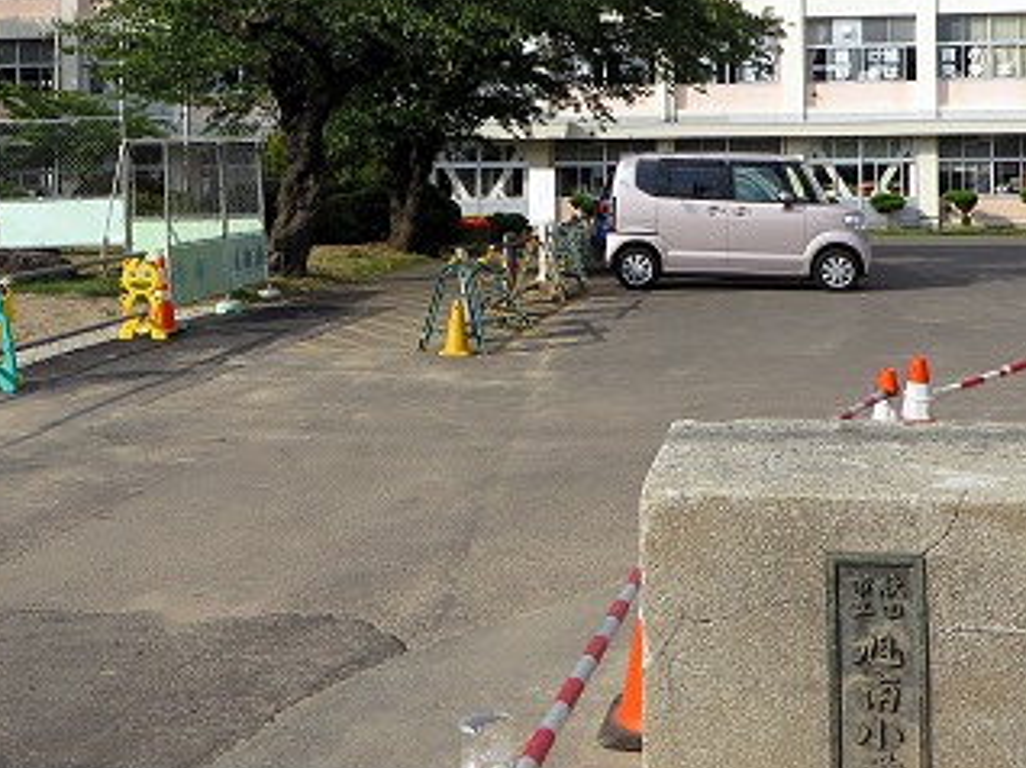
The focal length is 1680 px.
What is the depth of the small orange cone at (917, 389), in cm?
928.1
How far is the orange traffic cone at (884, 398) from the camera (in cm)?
905.5
